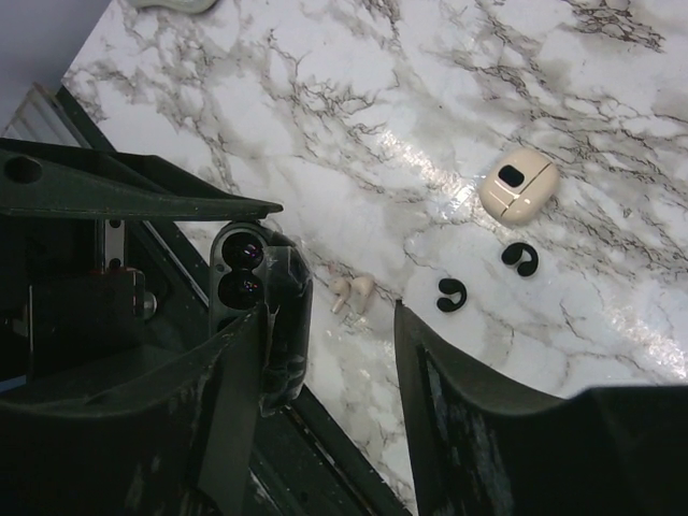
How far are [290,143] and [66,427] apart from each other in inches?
15.25

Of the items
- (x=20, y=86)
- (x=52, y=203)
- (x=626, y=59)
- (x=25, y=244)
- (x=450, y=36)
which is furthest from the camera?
(x=20, y=86)

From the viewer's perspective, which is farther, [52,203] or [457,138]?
[457,138]

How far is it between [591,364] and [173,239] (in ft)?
1.328

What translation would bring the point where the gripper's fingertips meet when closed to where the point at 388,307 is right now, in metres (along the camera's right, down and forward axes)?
(0.041, 0.020, 0.206)

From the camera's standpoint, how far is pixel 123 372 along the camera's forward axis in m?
0.173

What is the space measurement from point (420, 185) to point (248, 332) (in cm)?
26.6

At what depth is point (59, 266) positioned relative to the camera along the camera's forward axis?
18.0 centimetres

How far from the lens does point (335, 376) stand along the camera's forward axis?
0.367 metres

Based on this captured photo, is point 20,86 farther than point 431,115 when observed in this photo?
Yes

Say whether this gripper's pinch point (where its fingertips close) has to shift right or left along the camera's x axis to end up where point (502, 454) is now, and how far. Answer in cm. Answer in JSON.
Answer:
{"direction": "right", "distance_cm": 2.5}

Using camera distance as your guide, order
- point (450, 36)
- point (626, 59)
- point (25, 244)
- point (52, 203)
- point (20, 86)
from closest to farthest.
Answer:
point (52, 203) → point (25, 244) → point (626, 59) → point (450, 36) → point (20, 86)

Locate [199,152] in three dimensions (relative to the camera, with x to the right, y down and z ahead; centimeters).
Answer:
(-15.8, -11.6, 45.2)

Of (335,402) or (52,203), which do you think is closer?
(52,203)

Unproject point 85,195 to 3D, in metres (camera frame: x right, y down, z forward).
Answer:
(-0.085, -0.021, 0.136)

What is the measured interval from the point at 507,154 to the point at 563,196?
52 millimetres

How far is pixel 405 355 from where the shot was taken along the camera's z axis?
0.112 metres

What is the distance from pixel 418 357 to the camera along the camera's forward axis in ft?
0.314

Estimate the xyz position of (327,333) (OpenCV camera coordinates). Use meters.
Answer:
(-0.017, 0.065, 0.374)

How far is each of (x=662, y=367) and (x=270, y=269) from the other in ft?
0.919

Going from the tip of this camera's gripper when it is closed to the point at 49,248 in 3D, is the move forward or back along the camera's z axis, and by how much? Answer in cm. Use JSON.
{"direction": "forward", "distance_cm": 2.7}

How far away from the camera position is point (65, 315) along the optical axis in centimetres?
17.2

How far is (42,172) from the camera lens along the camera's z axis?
131 mm

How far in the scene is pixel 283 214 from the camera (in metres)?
0.403

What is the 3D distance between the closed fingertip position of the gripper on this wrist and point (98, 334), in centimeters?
11.1

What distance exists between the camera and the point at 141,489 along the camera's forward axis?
2.40 inches

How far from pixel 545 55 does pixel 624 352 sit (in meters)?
0.229
